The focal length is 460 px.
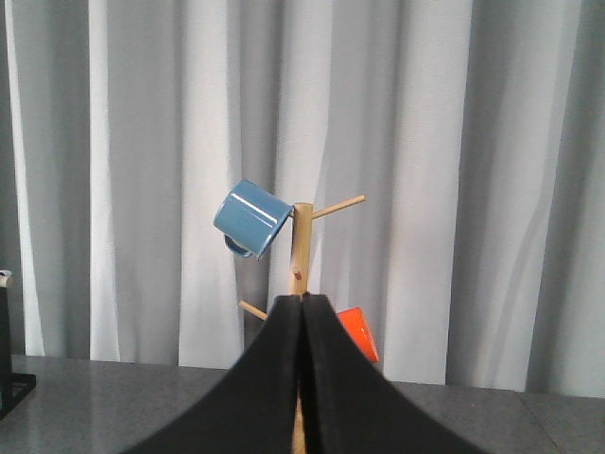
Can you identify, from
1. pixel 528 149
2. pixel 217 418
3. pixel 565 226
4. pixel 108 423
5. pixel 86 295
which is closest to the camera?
pixel 217 418

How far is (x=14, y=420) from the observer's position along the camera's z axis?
1.876 ft

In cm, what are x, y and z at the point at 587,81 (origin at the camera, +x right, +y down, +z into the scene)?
(38.8, -18.1, 63.3)

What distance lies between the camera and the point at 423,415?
0.216ft

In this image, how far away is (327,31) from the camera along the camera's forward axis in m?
0.611

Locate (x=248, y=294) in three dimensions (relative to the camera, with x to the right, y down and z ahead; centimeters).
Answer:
(-8.0, 12.3, 72.8)

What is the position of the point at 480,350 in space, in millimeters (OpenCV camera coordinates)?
(272, 202, 704)

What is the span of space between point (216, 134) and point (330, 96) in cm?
16.5

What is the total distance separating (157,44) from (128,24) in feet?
0.145

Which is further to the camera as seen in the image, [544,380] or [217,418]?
[544,380]

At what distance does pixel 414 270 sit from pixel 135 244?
16.25 inches

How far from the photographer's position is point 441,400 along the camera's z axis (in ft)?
2.193

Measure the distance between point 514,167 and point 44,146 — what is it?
0.657 metres

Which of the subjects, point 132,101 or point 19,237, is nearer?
point 132,101

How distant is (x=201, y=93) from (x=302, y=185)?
18.9 centimetres

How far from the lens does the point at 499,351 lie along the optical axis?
0.697 metres

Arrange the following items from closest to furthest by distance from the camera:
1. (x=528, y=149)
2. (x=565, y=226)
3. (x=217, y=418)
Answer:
1. (x=217, y=418)
2. (x=528, y=149)
3. (x=565, y=226)

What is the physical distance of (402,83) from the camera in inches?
25.07

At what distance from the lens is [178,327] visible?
0.735 m

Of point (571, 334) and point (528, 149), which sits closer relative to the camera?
point (528, 149)

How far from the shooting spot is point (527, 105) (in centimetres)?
62.0

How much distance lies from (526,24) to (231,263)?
1.680 ft

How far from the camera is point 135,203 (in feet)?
2.249
